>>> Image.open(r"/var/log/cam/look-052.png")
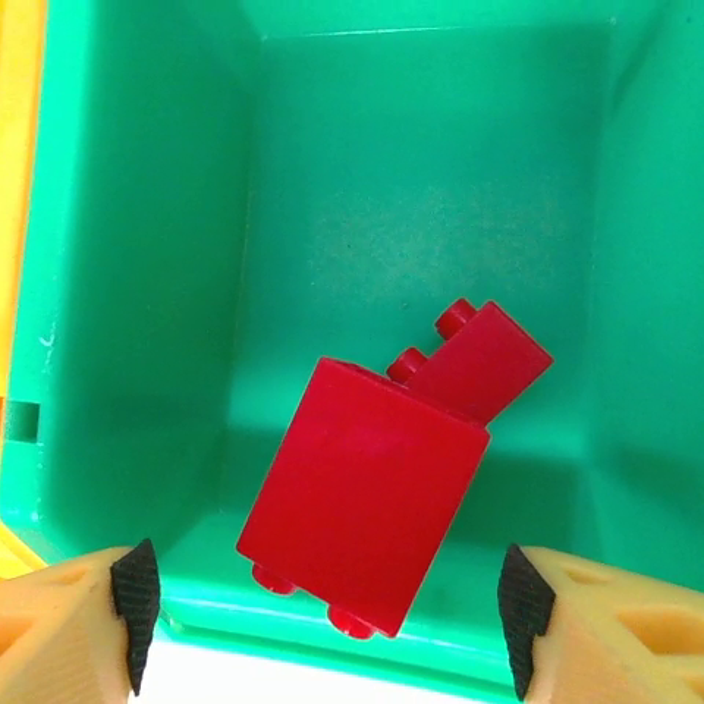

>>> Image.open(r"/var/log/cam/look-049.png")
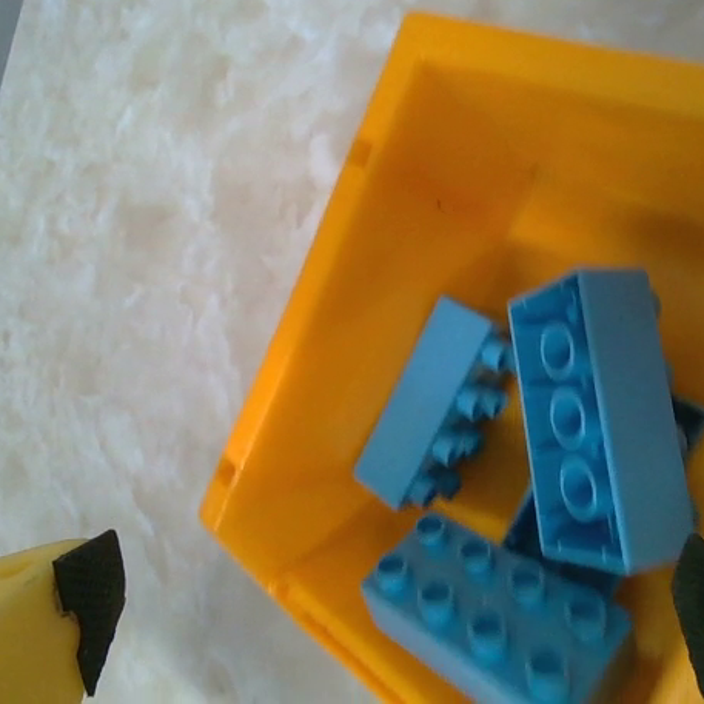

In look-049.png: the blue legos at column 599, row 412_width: 3.4 centimeters
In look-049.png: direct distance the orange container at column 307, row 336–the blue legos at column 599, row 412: 7.2 centimeters
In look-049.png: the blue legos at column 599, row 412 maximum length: 6.6 centimeters
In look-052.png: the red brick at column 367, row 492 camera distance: 10.2 centimeters
